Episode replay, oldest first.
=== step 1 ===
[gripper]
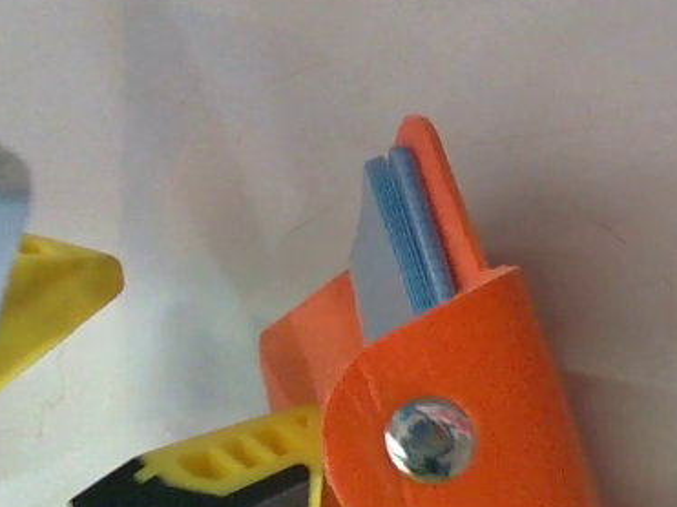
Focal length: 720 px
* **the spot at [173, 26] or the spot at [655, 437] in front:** The spot at [655, 437]
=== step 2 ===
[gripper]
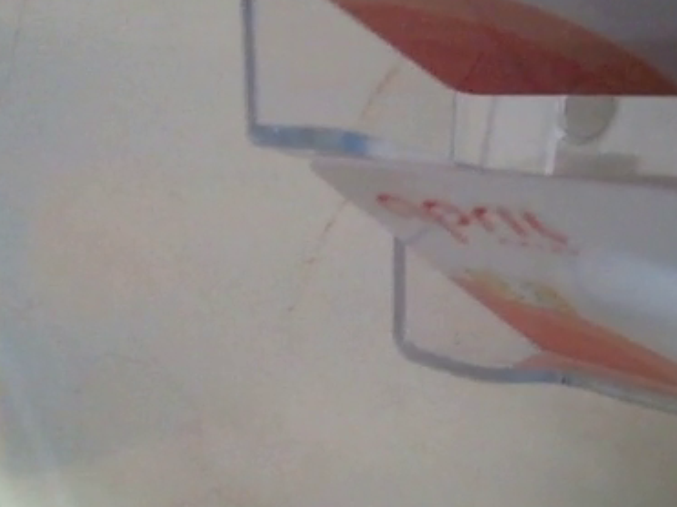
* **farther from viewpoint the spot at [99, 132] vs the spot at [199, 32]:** The spot at [99, 132]
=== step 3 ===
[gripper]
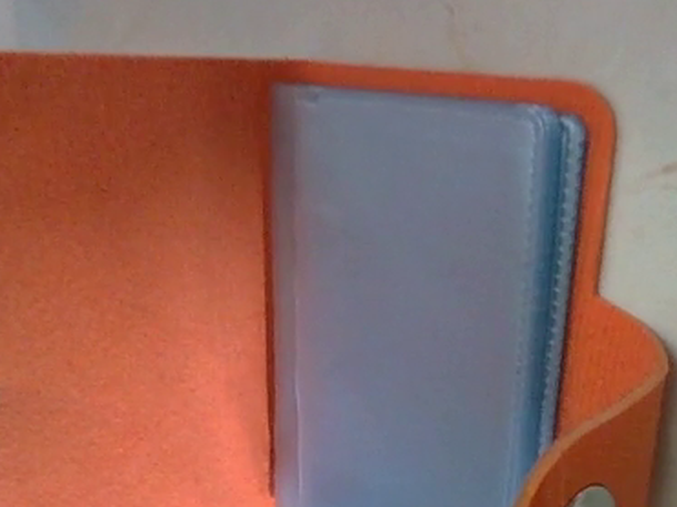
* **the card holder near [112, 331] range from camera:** 0.136 m
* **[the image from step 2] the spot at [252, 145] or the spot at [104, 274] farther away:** The spot at [104, 274]
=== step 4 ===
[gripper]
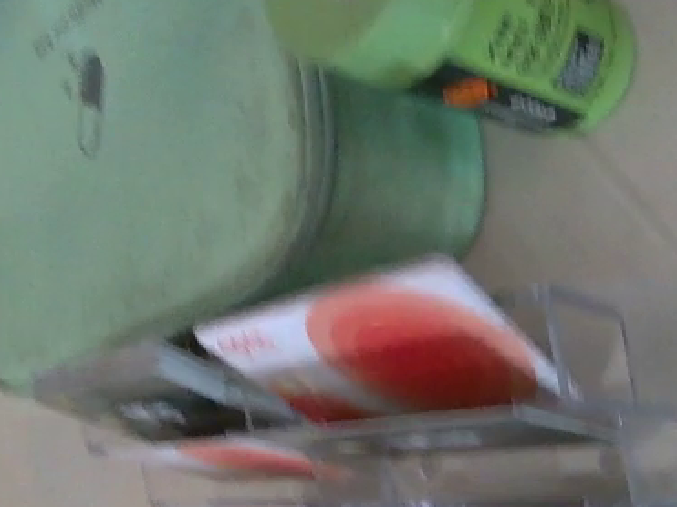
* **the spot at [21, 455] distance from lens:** 0.565 m
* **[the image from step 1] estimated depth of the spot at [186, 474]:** 0.156 m
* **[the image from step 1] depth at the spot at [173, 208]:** 0.297 m
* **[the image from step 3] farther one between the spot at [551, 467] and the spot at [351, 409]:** The spot at [351, 409]
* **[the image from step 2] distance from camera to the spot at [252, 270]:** 0.162 m
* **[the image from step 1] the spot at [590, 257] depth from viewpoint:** 0.134 m
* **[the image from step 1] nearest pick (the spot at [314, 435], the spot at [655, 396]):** The spot at [655, 396]
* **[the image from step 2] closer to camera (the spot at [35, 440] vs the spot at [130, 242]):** The spot at [130, 242]
